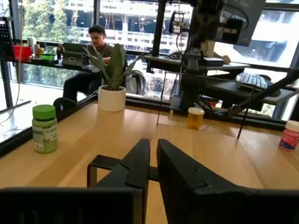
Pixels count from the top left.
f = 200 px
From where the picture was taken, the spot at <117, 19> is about 286 cm away.
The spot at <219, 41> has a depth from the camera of 58 cm.
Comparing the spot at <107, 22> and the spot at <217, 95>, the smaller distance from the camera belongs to the spot at <217, 95>.
